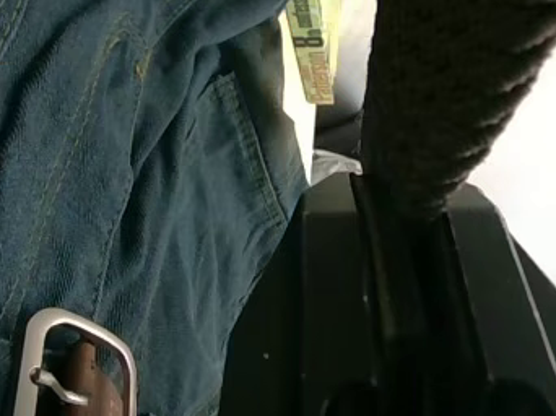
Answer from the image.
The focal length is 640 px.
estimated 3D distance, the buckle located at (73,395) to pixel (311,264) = 0.129 meters
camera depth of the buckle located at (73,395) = 0.175 meters
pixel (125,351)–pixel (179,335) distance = 0.081 meters
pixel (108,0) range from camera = 0.217 meters
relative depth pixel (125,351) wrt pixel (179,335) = -0.081 meters
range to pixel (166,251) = 0.267 meters
